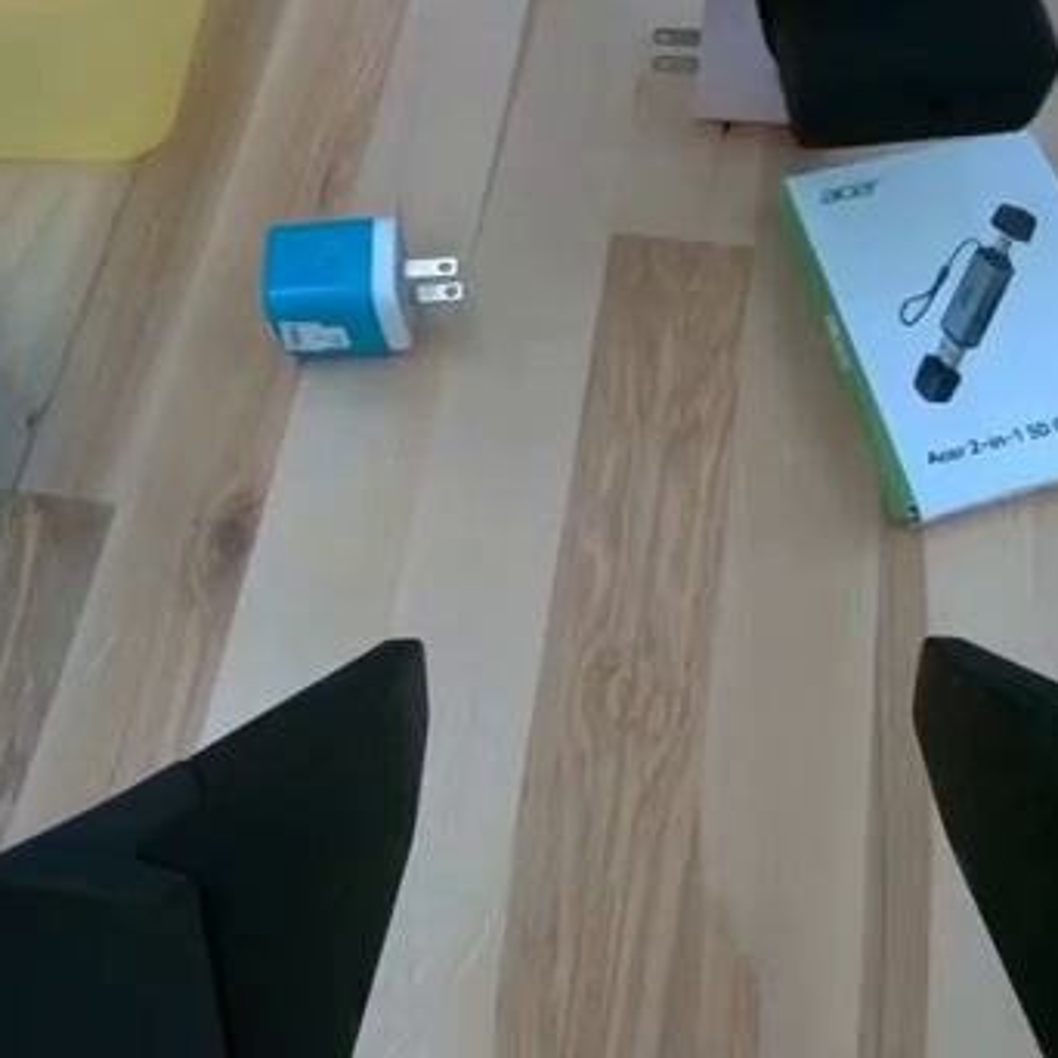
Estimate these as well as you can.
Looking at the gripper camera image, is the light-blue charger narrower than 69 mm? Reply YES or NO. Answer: YES
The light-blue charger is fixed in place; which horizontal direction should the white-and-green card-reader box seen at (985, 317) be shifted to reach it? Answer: left
